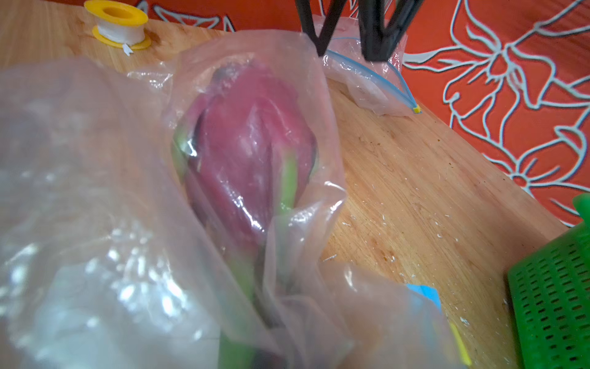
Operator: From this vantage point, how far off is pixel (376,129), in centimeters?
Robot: Pixel (376,129) sits about 35 cm away.
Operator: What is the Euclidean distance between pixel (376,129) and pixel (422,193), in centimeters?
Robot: Roughly 12 cm.
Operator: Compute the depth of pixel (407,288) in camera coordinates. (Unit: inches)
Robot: Its depth is about 7 in.
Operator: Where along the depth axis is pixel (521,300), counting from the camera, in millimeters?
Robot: 201 mm, roughly.
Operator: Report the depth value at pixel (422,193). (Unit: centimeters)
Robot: It's 28 cm away.
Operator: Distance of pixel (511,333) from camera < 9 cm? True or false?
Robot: False.
